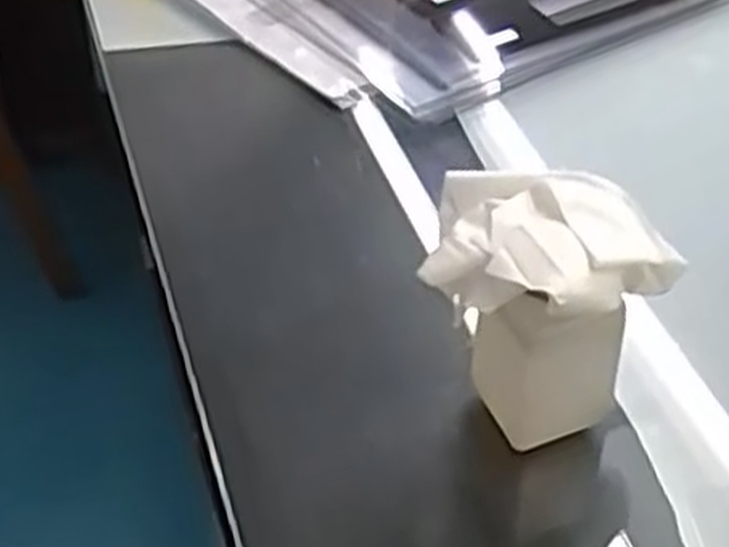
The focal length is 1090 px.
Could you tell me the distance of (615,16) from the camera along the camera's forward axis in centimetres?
82.5

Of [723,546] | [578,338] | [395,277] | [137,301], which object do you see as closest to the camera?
[578,338]

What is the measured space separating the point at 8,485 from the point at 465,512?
50.82 inches

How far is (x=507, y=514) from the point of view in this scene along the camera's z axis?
22.00 inches

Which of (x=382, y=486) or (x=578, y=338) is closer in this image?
(x=578, y=338)

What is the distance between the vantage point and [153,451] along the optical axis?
1719 mm

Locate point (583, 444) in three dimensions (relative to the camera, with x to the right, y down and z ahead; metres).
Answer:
(0.108, 0.085, 0.531)

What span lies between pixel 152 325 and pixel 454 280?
4.281 feet

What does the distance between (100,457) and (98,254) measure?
30.5cm

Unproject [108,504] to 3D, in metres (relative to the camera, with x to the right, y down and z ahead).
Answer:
(-0.374, 0.344, 1.700)

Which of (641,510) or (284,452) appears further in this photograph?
(641,510)

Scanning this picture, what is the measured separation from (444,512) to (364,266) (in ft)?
0.479

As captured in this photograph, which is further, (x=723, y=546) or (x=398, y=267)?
(x=723, y=546)

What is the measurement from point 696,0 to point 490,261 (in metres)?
0.500

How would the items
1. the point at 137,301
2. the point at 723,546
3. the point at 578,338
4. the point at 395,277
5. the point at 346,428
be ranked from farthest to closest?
the point at 137,301 > the point at 723,546 > the point at 395,277 > the point at 346,428 > the point at 578,338

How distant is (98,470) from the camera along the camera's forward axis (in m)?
1.720

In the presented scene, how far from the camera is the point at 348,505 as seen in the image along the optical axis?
561 millimetres

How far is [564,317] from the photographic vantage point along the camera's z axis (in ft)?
1.494

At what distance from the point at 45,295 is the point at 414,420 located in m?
1.318

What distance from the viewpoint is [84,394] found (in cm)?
173.7

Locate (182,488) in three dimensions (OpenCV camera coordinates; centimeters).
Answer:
(-26.8, 32.4, 170.1)

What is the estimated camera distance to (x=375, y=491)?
0.558 m

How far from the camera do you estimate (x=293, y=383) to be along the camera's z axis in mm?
597
